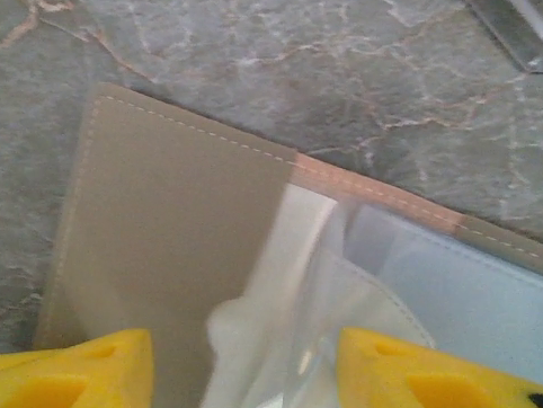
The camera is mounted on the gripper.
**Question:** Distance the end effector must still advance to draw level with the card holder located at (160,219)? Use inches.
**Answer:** About 1.7in along the axis.

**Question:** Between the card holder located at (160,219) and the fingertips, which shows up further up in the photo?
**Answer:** The card holder located at (160,219) is further up in the photo.

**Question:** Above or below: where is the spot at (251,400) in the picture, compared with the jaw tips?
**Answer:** In the picture, the spot at (251,400) is below the jaw tips.

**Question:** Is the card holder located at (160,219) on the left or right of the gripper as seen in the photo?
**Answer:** Left, no doubt.

